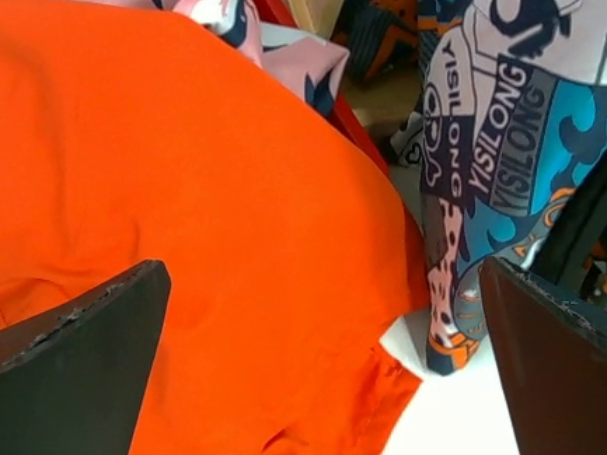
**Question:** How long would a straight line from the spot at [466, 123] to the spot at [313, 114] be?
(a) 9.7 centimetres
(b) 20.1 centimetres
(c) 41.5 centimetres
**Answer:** (a) 9.7 centimetres

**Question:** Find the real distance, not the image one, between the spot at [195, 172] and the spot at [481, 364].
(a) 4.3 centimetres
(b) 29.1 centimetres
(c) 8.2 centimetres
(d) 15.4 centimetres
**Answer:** (b) 29.1 centimetres

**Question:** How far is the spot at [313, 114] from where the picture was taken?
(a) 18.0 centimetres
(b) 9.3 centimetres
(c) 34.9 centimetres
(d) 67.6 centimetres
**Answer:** (c) 34.9 centimetres

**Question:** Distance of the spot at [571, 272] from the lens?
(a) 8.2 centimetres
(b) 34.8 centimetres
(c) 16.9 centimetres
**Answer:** (b) 34.8 centimetres

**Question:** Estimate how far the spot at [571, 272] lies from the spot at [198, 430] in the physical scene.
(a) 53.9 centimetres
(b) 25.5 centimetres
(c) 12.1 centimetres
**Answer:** (b) 25.5 centimetres

